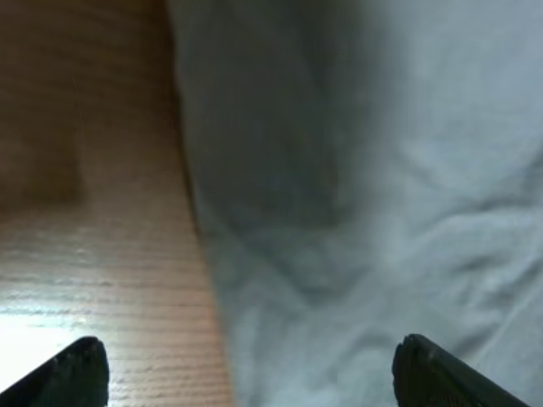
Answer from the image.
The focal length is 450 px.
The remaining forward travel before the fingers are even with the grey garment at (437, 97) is 89 mm.
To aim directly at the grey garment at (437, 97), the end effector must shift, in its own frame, up.
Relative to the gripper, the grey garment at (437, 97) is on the right.
